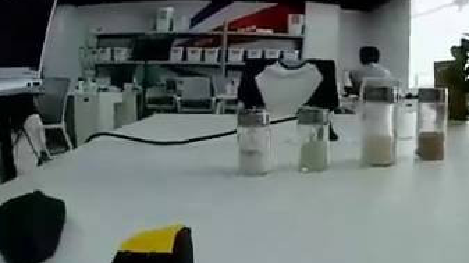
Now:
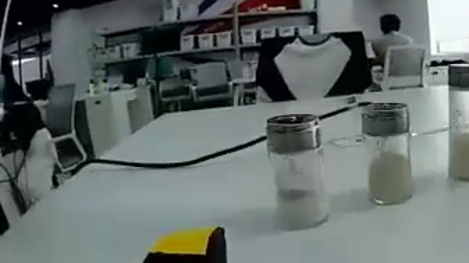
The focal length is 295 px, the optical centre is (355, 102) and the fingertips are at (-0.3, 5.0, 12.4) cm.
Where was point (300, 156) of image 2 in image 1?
[257, 131]
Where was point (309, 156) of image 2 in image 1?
[263, 132]
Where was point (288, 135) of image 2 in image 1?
[250, 116]
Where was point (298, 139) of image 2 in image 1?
[256, 119]
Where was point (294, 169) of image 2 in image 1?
[252, 139]
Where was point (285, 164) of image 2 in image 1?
[247, 137]
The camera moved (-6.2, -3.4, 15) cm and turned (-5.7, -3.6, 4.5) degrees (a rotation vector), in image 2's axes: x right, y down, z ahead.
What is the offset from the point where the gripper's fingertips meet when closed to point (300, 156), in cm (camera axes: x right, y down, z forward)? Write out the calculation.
In image 1: (257, 131)
Lens distortion: small
Corrected for the turn = (257, 131) rotated by (5.7, 3.6, -4.5) degrees = (279, 108)
Disparity in y = 108 - 156 = -48 px
Pixels from centre = 108 - 102 = 6 px
Depth = (focal length × move down - pixels from centre × move ahead) / disparity = (295 × (-3.4) - 6 × 15) / (-48) = (-1003 - 90) / (-48) = -1093 / (-48) = 22.8 cm
Right of the camera ≈ -4.3 cm
Down from the camera ≈ 4.3 cm
Offset = (right, down, depth) - fingertips = (-4.3, 4.3, 22.8) - (-0.3, 5.0, 12.4) = (-4.0, -0.7, 10.4) cm
Between the fingers? no
